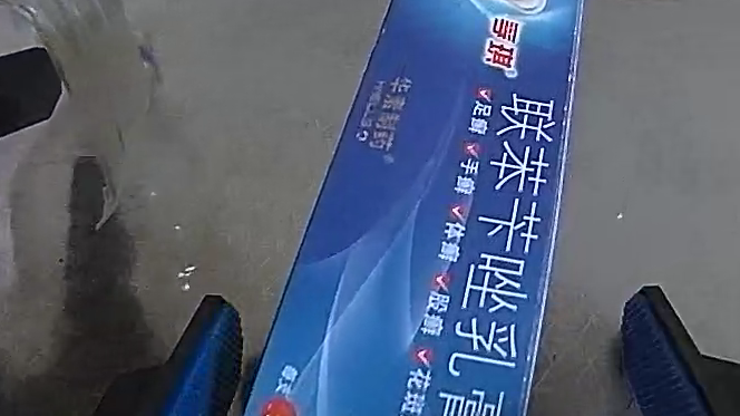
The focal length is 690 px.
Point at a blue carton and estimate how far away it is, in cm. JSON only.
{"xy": [386, 406], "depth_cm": 9.1}
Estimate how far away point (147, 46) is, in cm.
18.4
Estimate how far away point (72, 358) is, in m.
0.126
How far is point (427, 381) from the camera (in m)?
0.093
